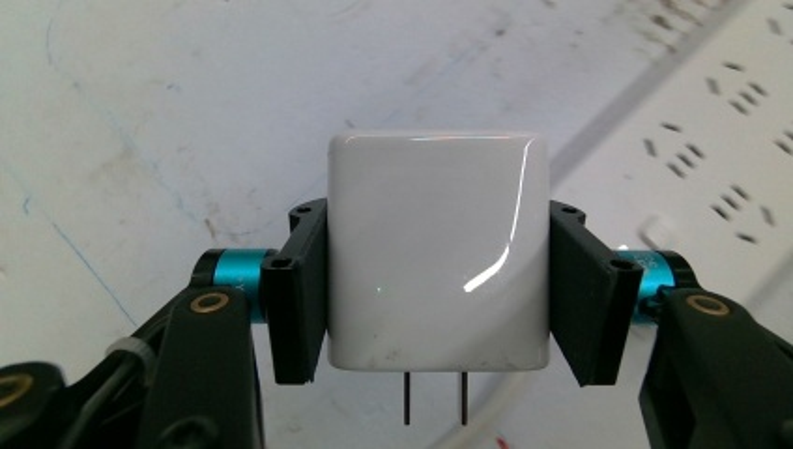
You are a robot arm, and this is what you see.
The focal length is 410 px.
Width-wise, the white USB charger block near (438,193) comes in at 48 millimetres.
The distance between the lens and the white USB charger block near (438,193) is 89 millimetres.
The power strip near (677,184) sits 173 millimetres from the camera.
